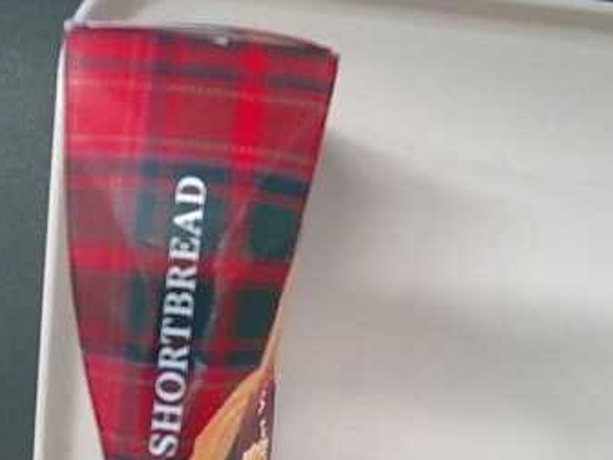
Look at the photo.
Estimate how far from the lens the red cookie box at 196,307 is. Report lengths in cm. Leave out the unit.
10.1
Camera distance of the spot at 511,364? Report lengths in cm. Leave out the unit.
22.8
How far into the scene is the tray at 553,345, counting from the camera? Report lengths in cm. Leave out the unit.
23.0
Which of the spot at 259,190 and the spot at 506,387 is the camera farther from?
spot at 506,387
Range to the spot at 252,176? Report lengths in cm. Leave out the unit.
10.3
Distance of the spot at 177,375 from camera < 21 centimeters? (yes/no)
yes
